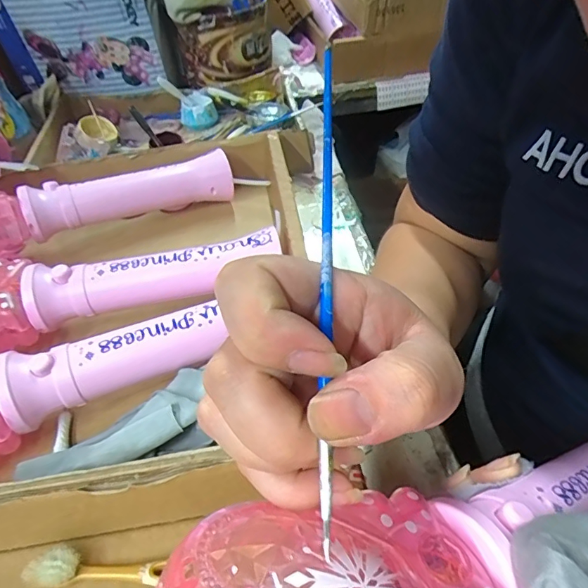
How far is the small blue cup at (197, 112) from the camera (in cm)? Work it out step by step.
Opposite edges: (198, 91), (198, 130)
Physical size across the view: about 5.1 cm
Size in the image = 130 - 91 = 39 px
Focal length: about 470 px
Distance from the camera = focal length * physical size / size in the image = 470 * 5.1 / 39 = 61.5 cm
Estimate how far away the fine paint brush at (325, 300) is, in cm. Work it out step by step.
Opposite edges: (325, 51), (325, 559)
Physical size across the view: about 15.7 cm
Size in the image = 559 - 51 = 508 px
Distance from the camera = focal length * physical size / size in the image = 470 * 15.7 / 508 = 14.5 cm
